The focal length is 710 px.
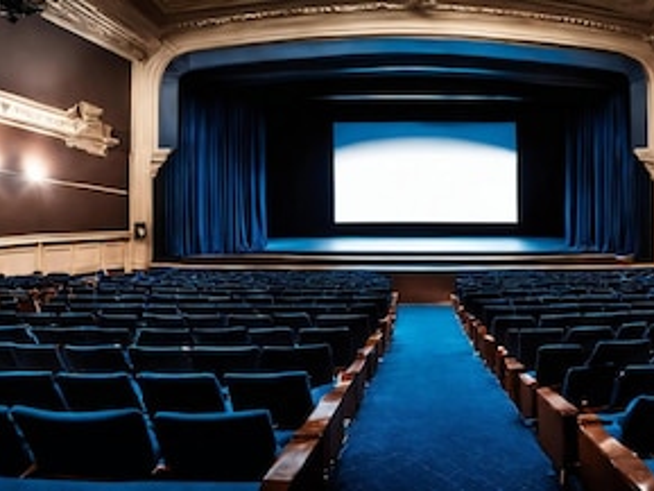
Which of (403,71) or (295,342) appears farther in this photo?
(403,71)

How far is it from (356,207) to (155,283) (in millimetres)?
9662

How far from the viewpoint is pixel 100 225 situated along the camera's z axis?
43.7 feet

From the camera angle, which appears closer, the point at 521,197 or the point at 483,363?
the point at 483,363

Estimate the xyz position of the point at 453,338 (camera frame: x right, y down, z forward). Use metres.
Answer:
(1.31, 0.96, 7.30)

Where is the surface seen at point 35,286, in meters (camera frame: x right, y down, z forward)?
(-3.68, 0.51, 9.05)

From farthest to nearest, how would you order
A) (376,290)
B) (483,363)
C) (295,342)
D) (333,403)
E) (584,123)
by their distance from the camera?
(584,123), (376,290), (483,363), (295,342), (333,403)

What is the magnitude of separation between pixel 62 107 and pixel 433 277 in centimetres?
699

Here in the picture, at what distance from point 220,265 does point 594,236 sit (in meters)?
8.56

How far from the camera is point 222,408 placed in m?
2.69

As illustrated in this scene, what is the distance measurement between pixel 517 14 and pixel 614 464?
12261mm

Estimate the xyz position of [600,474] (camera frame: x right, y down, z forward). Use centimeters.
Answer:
(84, 70, 214)

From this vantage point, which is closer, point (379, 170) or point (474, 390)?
point (474, 390)

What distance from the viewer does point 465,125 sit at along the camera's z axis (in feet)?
58.1

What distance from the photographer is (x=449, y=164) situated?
17.5 metres

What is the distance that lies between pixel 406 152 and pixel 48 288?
35.8 feet

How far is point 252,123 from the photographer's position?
17.3 meters

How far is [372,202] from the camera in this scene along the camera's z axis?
17712 millimetres

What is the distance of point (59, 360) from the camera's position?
3.50 m

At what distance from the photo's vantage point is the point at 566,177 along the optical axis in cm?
1748

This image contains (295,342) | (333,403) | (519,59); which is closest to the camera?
(333,403)

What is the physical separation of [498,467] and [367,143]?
15169 mm

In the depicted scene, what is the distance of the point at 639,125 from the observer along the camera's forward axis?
1376cm
